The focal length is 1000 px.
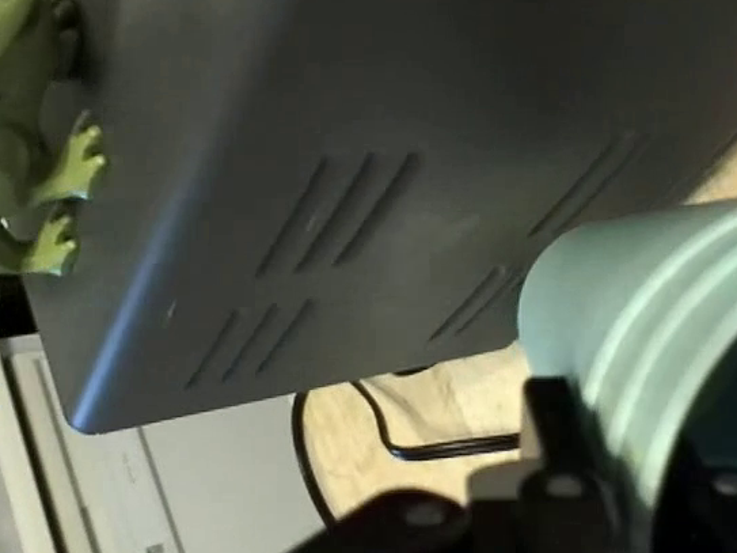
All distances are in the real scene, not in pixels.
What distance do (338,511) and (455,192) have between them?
1.241 feet

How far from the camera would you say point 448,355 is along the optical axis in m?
0.40

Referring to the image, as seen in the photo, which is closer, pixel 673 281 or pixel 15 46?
pixel 673 281

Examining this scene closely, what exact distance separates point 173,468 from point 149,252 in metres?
1.23

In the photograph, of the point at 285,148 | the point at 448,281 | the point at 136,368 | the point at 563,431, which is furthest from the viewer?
the point at 448,281

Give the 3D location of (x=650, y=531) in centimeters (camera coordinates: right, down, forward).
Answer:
(3.7, 3.4, 12.9)

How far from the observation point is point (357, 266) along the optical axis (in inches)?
11.44

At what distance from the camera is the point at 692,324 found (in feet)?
0.47

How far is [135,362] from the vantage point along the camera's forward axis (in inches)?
11.47

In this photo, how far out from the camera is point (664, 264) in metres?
0.16

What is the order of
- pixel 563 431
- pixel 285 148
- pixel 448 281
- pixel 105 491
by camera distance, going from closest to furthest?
pixel 563 431
pixel 285 148
pixel 448 281
pixel 105 491

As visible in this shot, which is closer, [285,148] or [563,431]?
[563,431]

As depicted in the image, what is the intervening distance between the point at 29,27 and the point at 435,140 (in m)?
0.10

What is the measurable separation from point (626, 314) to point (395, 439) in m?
0.39

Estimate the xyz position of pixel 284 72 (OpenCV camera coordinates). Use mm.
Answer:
(-16, -40, 199)

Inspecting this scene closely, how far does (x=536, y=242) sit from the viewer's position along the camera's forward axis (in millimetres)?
330

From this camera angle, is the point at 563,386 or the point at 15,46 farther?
the point at 15,46

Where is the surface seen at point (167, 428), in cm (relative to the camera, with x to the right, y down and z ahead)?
(-29.1, 22.2, 145.1)

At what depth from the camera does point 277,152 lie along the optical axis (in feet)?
0.73

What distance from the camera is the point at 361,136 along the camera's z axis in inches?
9.06

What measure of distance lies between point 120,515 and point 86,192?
1180mm

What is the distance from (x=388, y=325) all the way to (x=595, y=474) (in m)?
0.21

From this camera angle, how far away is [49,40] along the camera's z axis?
0.24 m
